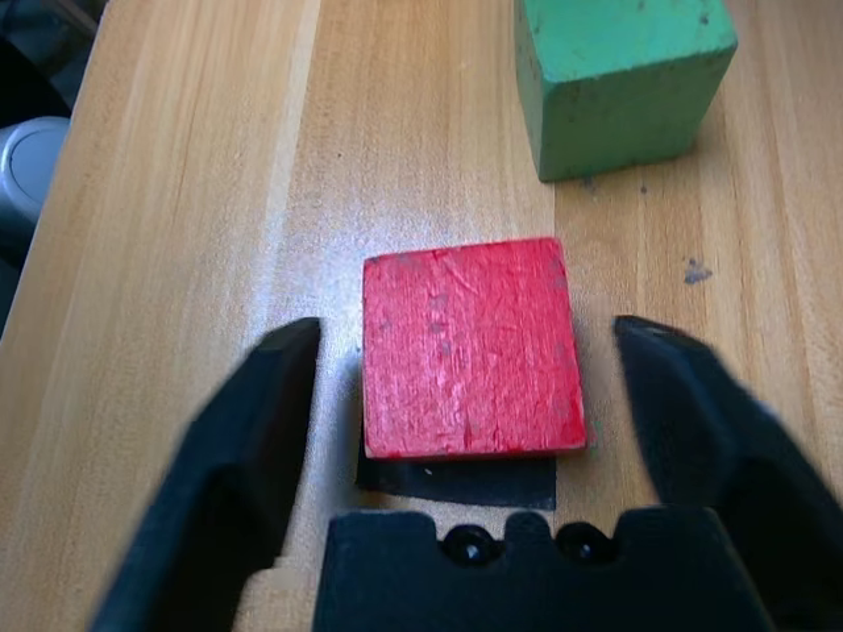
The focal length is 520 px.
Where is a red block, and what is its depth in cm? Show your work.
Position in the image: (470, 345)
Edge pixels: (363, 363), (575, 343)
Size in pixels = √((575 - 363)² + (363 - 343)²) = 213 px
Actual size ≈ 4.1 cm
Depth = focal length × actual size / size in pixels = 520 × 4.1 / 213 = 10.0 cm
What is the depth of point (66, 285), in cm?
16.5
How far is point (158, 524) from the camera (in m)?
0.070
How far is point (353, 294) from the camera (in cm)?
14.8
